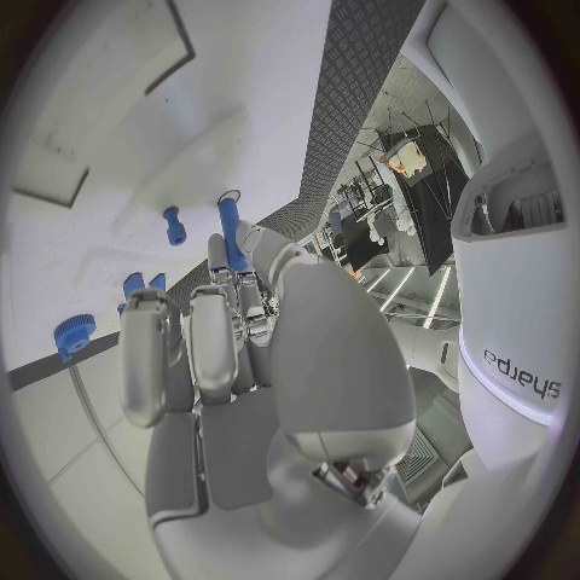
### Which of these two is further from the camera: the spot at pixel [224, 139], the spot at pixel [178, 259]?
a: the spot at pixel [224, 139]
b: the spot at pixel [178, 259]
b

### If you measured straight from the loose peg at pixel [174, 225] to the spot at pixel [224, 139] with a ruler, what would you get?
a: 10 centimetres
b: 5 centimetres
b

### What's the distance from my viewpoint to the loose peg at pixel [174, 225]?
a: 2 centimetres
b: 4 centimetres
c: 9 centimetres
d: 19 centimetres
c

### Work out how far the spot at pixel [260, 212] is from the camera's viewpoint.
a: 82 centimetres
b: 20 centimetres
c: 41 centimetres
b

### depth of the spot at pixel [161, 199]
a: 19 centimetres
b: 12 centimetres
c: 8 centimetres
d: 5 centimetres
c

